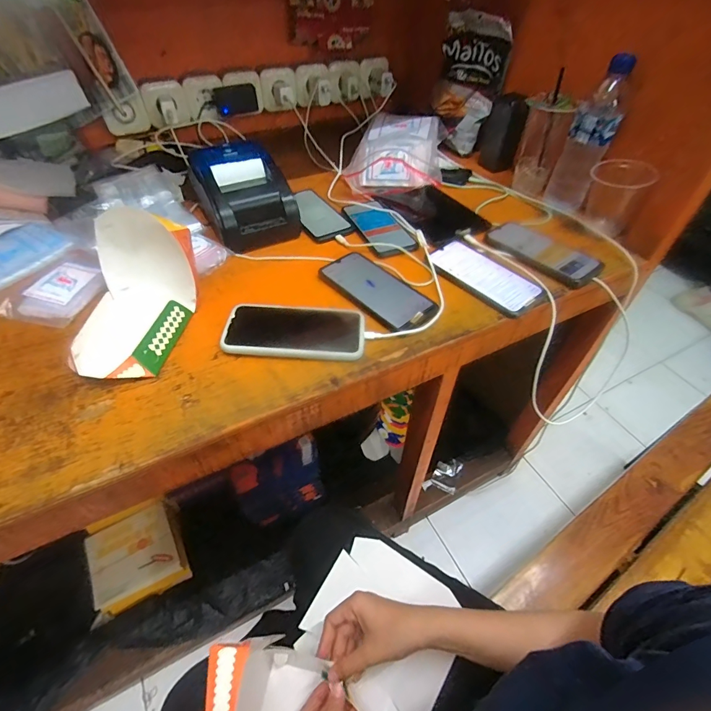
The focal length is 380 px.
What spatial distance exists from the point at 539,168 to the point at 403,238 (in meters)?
0.360

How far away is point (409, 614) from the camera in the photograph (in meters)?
0.415

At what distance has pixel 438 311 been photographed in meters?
0.517

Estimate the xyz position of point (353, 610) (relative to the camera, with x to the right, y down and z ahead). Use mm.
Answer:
(-2, 290, 436)

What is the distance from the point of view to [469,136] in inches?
33.63

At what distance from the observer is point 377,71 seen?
95.0cm

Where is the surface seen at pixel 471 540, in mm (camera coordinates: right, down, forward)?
(337, 539, 1115)

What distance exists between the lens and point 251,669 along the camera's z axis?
1.383 feet

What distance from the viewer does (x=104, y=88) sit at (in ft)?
2.433

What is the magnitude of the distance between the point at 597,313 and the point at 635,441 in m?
0.885

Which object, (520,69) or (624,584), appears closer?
(624,584)

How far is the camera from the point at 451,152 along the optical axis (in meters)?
0.888

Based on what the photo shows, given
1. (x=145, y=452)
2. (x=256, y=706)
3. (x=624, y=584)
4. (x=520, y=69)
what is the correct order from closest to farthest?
1. (x=145, y=452)
2. (x=256, y=706)
3. (x=624, y=584)
4. (x=520, y=69)

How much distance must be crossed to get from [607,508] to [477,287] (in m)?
0.518

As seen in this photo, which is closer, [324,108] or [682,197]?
[682,197]

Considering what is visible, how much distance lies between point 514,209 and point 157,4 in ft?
2.696

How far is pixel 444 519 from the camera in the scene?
3.738 ft

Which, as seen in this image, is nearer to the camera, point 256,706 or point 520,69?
point 256,706

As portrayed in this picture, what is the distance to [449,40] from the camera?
0.820 meters

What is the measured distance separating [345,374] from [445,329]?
15.1 centimetres

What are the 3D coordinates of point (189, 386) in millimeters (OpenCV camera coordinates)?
(-187, 35, 430)

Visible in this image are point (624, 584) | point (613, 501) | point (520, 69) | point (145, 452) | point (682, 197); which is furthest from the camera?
point (520, 69)

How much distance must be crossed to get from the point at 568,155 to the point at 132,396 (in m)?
0.781
